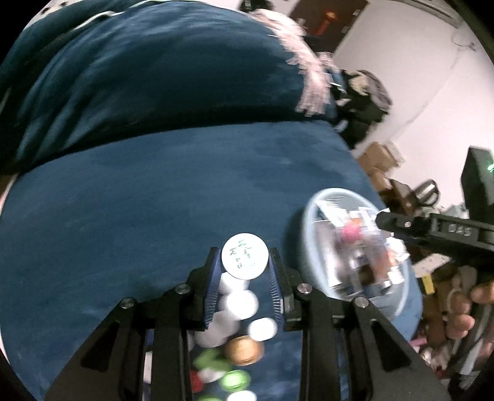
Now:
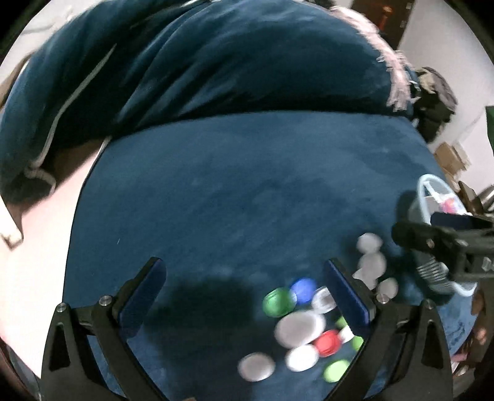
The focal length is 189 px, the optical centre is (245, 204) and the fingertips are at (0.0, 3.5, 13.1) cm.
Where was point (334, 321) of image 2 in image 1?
[191, 362]
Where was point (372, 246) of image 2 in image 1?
[237, 285]
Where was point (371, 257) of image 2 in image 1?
[237, 297]
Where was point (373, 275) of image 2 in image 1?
[238, 316]
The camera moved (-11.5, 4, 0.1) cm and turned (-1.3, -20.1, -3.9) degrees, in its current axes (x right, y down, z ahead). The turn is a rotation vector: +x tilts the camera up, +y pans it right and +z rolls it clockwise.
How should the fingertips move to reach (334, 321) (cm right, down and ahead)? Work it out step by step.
Same point in image 1: (191, 362)
Lens distortion: too large to triangulate
Depth by eye ≈ 17.0 cm
Right of the camera ≈ 10.3 cm
Down from the camera ≈ 13.7 cm
Offset = (right, down, depth) - fingertips = (10.3, 13.7, 17.0) - (0.0, 3.5, 13.1) = (10.3, 10.2, 3.9) cm
Between the fingers? no
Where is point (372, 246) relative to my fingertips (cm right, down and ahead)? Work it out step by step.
Same point in image 1: (237, 285)
Lens distortion: too large to triangulate
Depth by eye ≈ 22.2 cm
Right of the camera ≈ 18.2 cm
Down from the camera ≈ 6.1 cm
Offset = (right, down, depth) - fingertips = (18.2, 6.1, 22.2) - (0.0, 3.5, 13.1) = (18.2, 2.6, 9.1) cm
Between the fingers? no
